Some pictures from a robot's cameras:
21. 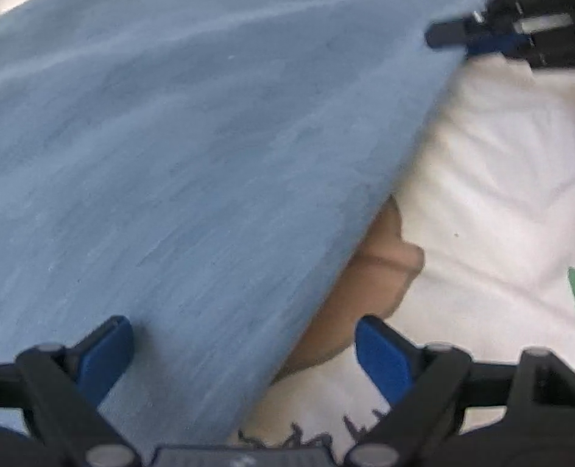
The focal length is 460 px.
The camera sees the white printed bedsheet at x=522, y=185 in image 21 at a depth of 243 millimetres.
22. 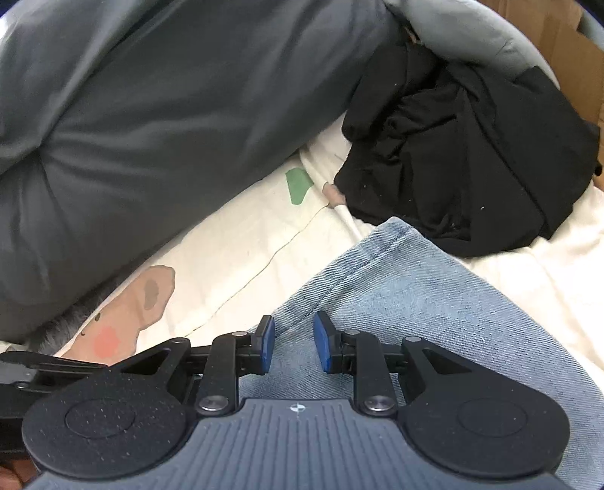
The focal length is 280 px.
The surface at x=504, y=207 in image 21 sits 232 millimetres from the camera.
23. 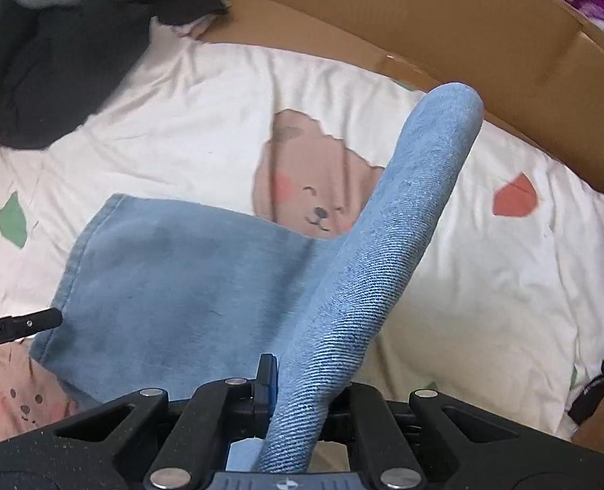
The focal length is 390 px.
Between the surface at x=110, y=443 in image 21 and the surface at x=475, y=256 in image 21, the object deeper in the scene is the surface at x=475, y=256 in image 21.
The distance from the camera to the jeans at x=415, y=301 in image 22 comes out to 126 millimetres.
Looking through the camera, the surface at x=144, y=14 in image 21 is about 239 millimetres away.
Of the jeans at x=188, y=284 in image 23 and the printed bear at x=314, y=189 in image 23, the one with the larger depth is the printed bear.
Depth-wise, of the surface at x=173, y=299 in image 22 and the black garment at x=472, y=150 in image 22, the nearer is the black garment at x=472, y=150 in image 22.
